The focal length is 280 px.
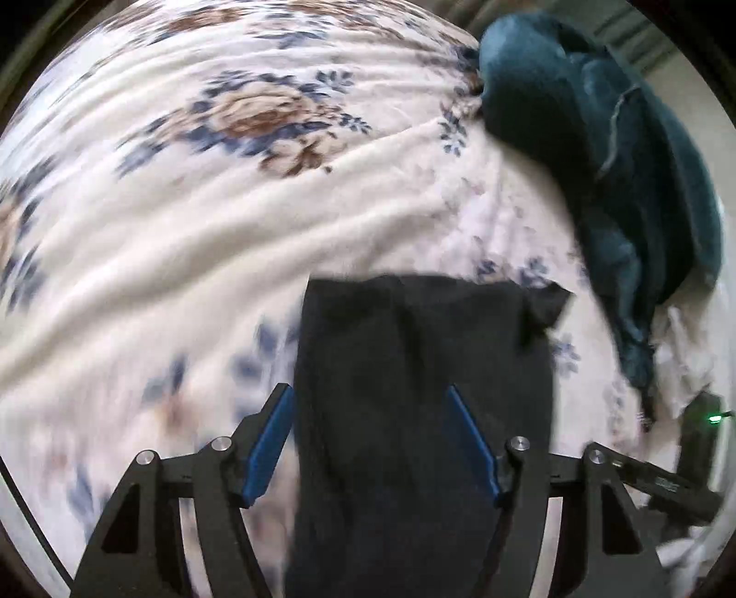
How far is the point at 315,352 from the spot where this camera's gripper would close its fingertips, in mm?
70

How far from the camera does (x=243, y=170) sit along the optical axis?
210 mm

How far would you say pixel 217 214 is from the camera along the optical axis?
18.8cm

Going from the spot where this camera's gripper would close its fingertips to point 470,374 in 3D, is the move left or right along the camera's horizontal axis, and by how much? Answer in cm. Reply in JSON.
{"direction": "right", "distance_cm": 7.8}

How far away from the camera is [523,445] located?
0.07 m

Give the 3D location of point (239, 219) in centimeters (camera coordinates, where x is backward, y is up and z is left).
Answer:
(-19.5, 7.2, 10.5)

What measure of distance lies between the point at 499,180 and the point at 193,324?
40.0cm

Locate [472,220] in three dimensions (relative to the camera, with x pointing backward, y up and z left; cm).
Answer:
(-29.9, 10.5, -11.4)

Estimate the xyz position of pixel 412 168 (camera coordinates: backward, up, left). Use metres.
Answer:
(-0.286, 0.161, -0.044)

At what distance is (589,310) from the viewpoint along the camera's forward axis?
36.0 cm

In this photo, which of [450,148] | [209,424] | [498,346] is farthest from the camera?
[450,148]

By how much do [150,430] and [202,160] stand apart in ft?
0.73

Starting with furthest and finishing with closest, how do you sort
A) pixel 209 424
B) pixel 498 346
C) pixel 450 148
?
pixel 450 148 > pixel 498 346 > pixel 209 424

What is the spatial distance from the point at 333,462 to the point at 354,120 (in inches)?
13.54

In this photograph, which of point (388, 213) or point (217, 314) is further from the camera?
point (388, 213)

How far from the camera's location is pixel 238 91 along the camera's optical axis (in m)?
0.22

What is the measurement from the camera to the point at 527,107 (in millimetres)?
285

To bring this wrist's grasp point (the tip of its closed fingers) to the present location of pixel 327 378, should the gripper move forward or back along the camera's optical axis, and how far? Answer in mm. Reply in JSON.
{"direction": "forward", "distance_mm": 52}

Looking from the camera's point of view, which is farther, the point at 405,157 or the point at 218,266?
the point at 405,157

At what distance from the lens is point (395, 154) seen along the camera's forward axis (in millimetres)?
281

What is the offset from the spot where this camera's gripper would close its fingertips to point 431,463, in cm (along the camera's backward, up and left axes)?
(-5.2, -7.7, -4.2)

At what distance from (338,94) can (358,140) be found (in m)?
0.10

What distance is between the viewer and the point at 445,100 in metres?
0.35

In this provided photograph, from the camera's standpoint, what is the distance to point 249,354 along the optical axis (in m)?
0.18

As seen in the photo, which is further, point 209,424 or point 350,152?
point 350,152

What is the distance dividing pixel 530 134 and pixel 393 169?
25.9cm

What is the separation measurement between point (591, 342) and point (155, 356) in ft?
1.75
